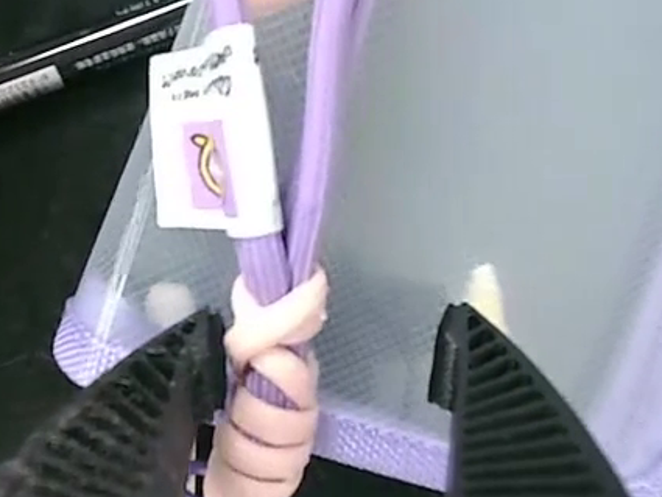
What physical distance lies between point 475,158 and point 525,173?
12mm

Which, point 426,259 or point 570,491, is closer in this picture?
point 570,491

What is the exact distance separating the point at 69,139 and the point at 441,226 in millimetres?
87

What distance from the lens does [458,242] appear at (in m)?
0.166

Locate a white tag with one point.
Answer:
[207,133]

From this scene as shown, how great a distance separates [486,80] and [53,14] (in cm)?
10.2

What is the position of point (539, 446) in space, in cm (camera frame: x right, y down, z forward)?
(2.8, 2.7, 9.9)

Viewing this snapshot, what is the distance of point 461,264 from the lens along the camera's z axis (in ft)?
0.545

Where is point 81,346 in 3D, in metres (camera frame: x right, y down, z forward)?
(-0.056, 0.022, 0.157)

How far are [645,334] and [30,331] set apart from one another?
143 millimetres

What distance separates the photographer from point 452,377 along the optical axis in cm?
12.1

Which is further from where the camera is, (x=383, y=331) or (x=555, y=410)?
(x=383, y=331)

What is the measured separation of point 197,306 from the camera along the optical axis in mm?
159

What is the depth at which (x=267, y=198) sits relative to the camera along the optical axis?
11.8 cm

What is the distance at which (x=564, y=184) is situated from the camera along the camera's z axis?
167mm

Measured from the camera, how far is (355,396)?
16.6 cm

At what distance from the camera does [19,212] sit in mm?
156
